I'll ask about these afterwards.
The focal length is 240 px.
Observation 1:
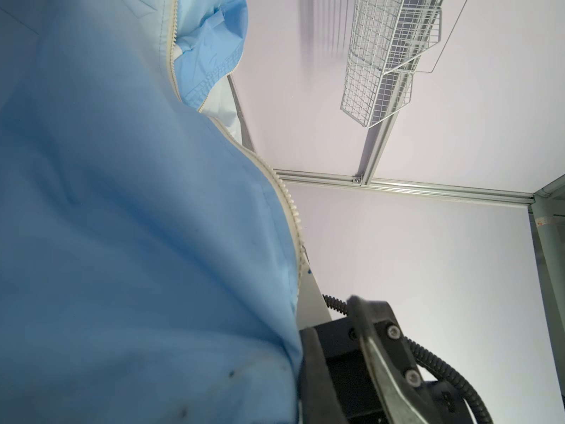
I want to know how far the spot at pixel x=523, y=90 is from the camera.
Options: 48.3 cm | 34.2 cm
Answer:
48.3 cm
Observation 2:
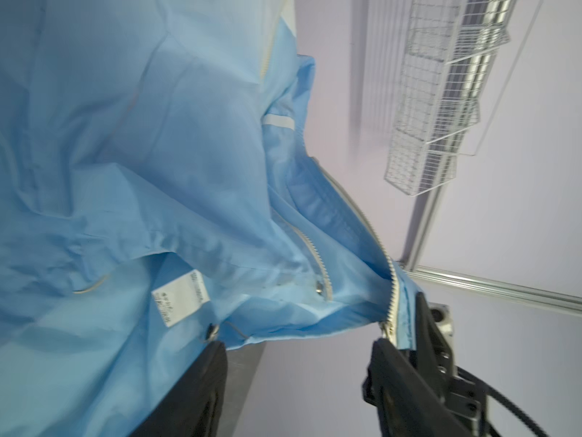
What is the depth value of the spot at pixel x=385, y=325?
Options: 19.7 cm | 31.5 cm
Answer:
19.7 cm
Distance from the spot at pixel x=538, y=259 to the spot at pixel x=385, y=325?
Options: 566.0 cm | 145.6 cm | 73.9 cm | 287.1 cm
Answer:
73.9 cm
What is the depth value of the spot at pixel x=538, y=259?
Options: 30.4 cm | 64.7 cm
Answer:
64.7 cm
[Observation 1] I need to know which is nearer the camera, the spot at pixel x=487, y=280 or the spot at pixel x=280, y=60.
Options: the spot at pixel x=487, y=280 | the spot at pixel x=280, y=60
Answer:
the spot at pixel x=280, y=60
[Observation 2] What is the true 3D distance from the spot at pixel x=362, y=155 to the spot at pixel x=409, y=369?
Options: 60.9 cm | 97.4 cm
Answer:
60.9 cm
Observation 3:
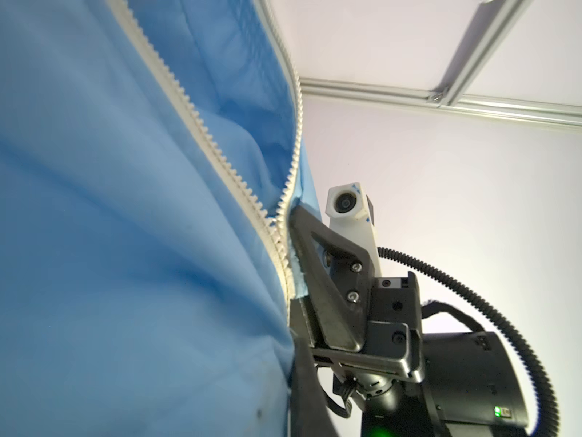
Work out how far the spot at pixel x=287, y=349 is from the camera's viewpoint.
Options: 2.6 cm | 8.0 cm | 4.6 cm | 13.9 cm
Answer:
8.0 cm
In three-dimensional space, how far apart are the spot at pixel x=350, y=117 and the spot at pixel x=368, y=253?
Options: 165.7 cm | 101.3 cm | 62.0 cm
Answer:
62.0 cm
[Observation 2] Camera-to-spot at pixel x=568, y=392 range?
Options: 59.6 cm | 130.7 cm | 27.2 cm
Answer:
59.6 cm
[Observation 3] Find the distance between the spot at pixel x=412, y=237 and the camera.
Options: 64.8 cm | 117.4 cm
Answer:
64.8 cm
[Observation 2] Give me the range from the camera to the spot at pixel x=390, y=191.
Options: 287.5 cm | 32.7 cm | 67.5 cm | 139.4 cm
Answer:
67.5 cm
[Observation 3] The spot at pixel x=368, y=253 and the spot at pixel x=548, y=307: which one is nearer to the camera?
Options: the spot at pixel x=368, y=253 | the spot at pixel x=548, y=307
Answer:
the spot at pixel x=368, y=253
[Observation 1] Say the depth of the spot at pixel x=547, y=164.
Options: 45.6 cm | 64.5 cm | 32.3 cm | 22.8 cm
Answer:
64.5 cm
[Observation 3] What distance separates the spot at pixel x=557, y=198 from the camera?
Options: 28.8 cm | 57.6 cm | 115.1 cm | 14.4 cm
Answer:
57.6 cm
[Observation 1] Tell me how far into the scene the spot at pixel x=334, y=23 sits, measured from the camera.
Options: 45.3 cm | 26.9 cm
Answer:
45.3 cm
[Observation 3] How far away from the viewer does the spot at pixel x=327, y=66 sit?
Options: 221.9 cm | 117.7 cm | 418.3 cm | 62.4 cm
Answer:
62.4 cm
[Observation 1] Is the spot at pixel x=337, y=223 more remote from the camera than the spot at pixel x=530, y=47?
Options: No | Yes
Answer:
Yes
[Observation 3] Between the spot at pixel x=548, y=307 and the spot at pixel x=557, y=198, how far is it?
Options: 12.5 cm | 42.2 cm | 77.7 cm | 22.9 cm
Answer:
22.9 cm
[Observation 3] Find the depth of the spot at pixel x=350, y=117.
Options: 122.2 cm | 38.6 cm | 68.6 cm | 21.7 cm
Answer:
68.6 cm
